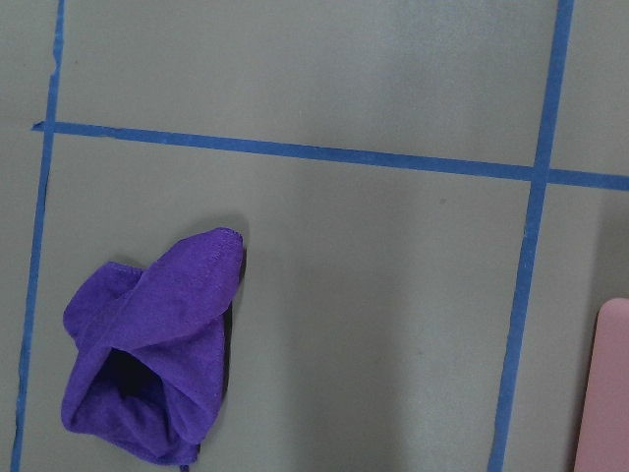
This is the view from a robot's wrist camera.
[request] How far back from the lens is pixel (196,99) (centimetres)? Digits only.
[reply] 36.6
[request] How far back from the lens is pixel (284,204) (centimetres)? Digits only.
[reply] 35.2
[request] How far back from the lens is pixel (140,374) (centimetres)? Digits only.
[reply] 35.4
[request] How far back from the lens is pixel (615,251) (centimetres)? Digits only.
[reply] 30.4
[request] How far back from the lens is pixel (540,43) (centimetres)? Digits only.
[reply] 31.1
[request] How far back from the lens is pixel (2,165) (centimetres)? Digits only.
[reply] 40.6
